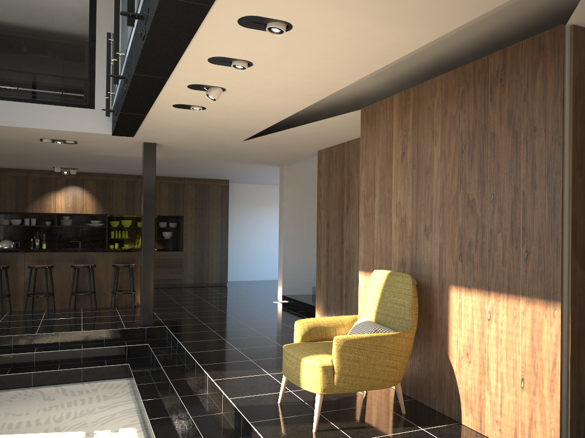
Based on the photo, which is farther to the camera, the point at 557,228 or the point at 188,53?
the point at 188,53

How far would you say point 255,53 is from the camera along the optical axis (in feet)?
11.9

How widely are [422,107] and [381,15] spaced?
1.46 m

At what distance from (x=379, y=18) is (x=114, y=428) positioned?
174 inches

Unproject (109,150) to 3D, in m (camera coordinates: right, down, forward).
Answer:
(-2.97, -1.23, 8.25)

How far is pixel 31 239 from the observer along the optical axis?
11.8 m

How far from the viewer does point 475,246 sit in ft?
12.0

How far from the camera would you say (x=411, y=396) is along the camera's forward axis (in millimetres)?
4347

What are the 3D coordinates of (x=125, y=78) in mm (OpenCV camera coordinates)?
(-1562, -1376, 4735)

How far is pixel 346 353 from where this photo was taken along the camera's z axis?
365cm

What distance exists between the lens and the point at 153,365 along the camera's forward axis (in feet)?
21.5

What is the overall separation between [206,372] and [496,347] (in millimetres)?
2812

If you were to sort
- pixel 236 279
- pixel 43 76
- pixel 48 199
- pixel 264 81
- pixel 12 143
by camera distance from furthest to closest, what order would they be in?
pixel 43 76
pixel 236 279
pixel 48 199
pixel 12 143
pixel 264 81

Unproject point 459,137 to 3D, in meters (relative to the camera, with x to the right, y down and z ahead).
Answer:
(1.27, -0.67, 3.85)

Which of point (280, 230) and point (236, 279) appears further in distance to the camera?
point (236, 279)

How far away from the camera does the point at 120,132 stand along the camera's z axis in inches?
260

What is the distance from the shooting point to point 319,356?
3.74 metres

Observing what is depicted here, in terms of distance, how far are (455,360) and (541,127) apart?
5.93 feet

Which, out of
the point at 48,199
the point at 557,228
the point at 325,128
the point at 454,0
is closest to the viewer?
the point at 454,0

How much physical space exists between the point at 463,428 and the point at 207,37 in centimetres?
329

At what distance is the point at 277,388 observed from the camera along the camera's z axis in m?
4.56

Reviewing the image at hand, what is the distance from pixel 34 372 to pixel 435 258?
507 cm
